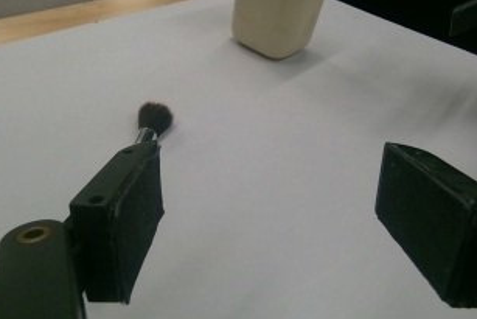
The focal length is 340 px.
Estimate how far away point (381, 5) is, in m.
0.64
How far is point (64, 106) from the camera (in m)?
0.28
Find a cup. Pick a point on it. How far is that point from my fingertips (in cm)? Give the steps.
Where the fingertips would meet: at (266, 179), depth ≈ 11.2 cm
Cup: at (278, 13), depth ≈ 35.1 cm
Forward = object depth - fingertip depth = 35.1 - 11.2 = 23.9 cm
Right of the fingertips ≈ 3.6 cm
Down from the fingertips ≈ -16.0 cm
Total distance = √(forward² + right² + down²) = √(23.9² + 3.6² + (-16.0)²) = 29.0 cm
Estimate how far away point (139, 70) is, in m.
0.33
